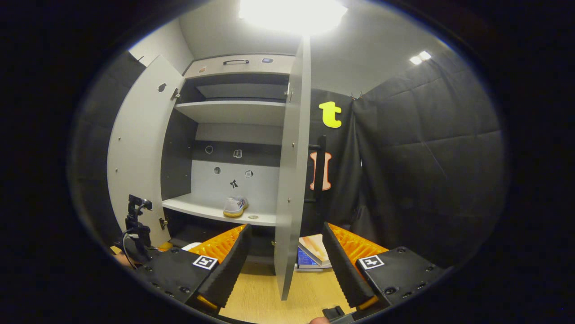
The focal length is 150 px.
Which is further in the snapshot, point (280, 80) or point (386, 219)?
point (386, 219)

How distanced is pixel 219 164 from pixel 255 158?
198 millimetres

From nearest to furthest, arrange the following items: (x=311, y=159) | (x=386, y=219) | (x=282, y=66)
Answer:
1. (x=282, y=66)
2. (x=386, y=219)
3. (x=311, y=159)

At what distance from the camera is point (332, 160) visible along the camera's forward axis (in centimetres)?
108.8

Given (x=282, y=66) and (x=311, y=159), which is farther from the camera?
(x=311, y=159)

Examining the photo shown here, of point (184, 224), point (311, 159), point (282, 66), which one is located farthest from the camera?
point (311, 159)

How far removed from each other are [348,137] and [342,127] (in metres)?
0.114

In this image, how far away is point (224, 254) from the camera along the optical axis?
0.083 metres

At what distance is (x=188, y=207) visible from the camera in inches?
17.31

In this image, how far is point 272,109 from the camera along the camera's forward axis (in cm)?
51.3

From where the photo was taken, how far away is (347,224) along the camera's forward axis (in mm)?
1068

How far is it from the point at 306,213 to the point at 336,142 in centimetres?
67.8

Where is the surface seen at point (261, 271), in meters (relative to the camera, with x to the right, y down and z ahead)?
(-0.116, 0.517, 0.452)

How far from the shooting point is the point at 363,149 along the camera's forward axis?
39.60 inches

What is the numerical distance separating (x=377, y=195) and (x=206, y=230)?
1.070 meters

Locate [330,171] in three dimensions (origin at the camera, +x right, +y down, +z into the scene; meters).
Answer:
(0.330, 0.053, 1.087)

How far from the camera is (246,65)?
43.9 cm

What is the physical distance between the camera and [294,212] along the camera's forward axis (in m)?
0.198

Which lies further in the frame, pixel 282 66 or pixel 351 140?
pixel 351 140

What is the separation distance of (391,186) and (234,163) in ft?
3.002

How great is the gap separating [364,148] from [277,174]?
72.0cm

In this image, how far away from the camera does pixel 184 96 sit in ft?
1.495

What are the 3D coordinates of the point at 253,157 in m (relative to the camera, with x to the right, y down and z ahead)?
(-0.177, -0.045, 0.710)
